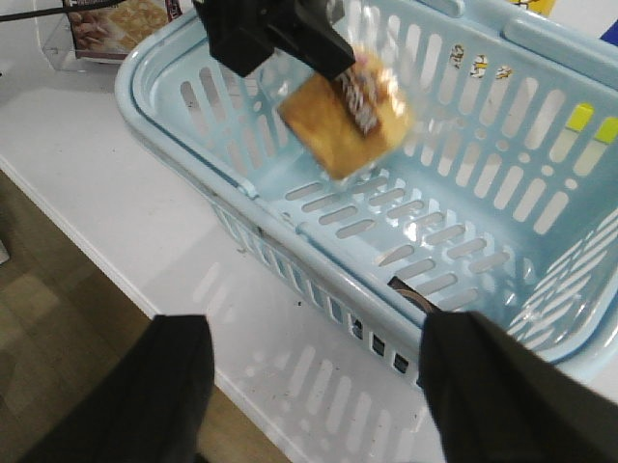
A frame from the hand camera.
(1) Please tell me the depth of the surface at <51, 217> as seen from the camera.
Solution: 47.6 cm
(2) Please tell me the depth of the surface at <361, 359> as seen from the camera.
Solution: 38.3 cm
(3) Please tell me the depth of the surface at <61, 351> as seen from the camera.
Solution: 123.6 cm
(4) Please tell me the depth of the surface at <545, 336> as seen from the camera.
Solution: 22.9 cm
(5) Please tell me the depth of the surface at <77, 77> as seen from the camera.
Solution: 58.0 cm
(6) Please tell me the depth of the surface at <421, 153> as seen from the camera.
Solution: 44.0 cm
